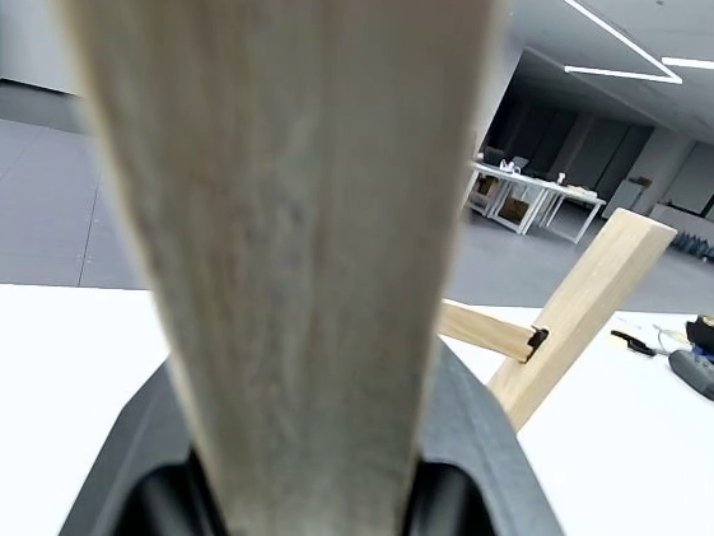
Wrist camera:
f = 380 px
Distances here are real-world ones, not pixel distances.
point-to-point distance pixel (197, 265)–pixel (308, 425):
3 cm
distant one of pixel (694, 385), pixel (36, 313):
pixel (694, 385)
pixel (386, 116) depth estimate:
4 cm
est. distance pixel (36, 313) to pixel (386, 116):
42 cm
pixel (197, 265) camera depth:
4 cm
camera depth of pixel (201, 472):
6 cm
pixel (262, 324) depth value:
5 cm
